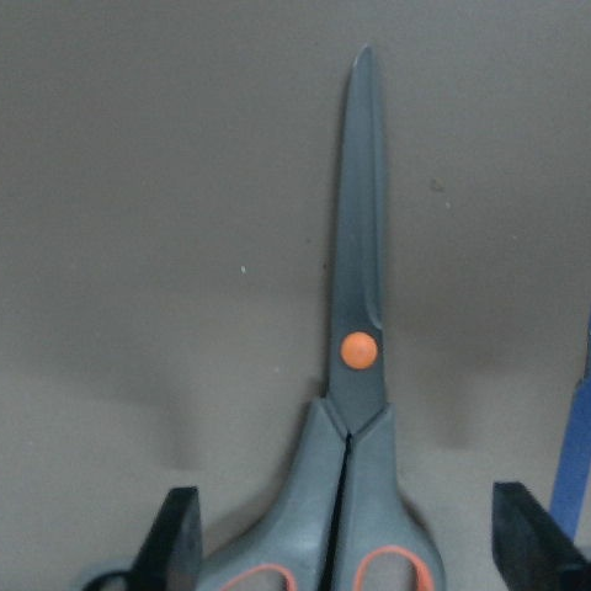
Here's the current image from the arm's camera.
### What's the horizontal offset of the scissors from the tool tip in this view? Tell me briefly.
I'd say 0.004 metres to the right.

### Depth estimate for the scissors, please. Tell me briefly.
The camera is 0.157 metres from the scissors.

